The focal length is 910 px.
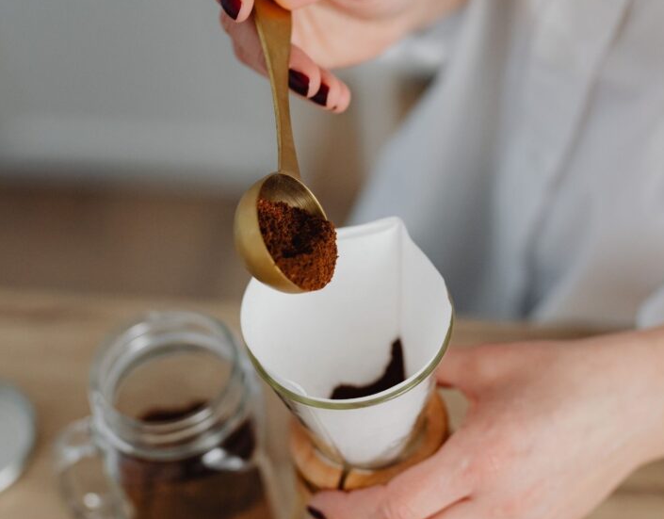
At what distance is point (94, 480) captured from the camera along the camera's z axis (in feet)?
2.01

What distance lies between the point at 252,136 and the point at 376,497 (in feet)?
4.09

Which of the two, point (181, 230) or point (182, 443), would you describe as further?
point (181, 230)

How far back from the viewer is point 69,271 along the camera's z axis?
1677mm

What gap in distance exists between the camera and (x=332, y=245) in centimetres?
43

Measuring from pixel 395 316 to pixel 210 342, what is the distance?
0.15m

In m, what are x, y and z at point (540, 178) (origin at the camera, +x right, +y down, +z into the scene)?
(0.17, -0.07, 0.74)

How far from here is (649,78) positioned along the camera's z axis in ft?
2.07

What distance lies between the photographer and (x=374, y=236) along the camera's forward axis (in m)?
0.45

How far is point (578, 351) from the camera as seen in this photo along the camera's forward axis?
0.51m

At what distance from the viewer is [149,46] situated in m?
1.52

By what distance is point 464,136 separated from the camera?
851mm

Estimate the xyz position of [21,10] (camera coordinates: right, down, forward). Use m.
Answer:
(-0.51, -0.41, 1.50)

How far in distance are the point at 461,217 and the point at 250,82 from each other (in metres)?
0.75

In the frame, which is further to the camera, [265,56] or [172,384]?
[172,384]

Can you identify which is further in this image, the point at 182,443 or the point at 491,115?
the point at 491,115

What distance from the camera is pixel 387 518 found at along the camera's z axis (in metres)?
0.46

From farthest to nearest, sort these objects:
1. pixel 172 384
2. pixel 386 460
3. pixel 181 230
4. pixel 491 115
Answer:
pixel 181 230, pixel 491 115, pixel 172 384, pixel 386 460

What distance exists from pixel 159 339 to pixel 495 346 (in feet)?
0.70

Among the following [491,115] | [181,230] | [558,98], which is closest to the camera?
[558,98]

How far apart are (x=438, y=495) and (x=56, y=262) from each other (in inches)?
53.5

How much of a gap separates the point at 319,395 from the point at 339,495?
0.17 feet

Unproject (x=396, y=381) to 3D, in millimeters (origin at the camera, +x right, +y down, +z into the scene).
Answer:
(34, 64, 477)
